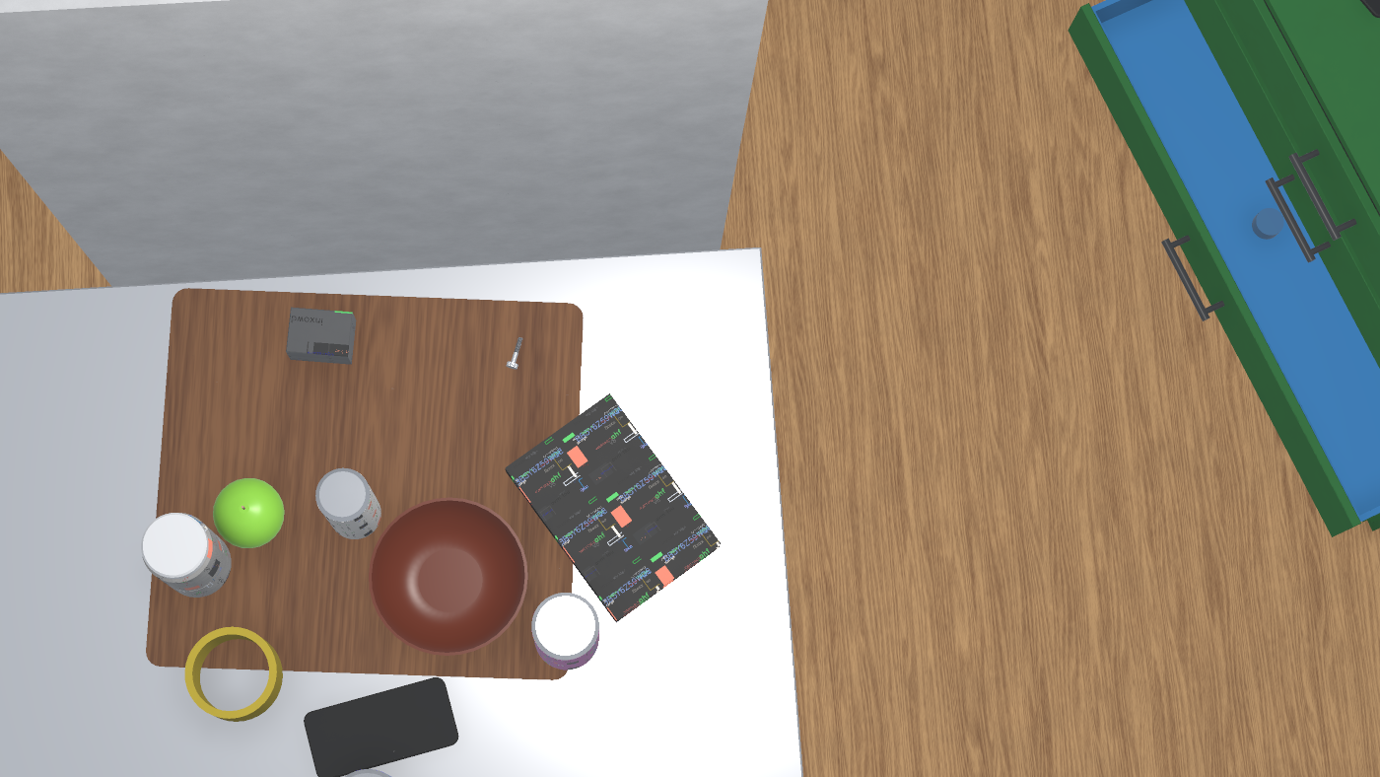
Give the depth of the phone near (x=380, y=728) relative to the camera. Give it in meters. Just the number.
2.48
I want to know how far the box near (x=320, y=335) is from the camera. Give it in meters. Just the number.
2.52
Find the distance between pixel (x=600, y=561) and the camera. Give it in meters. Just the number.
2.50
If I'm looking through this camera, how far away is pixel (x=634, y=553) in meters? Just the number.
2.51
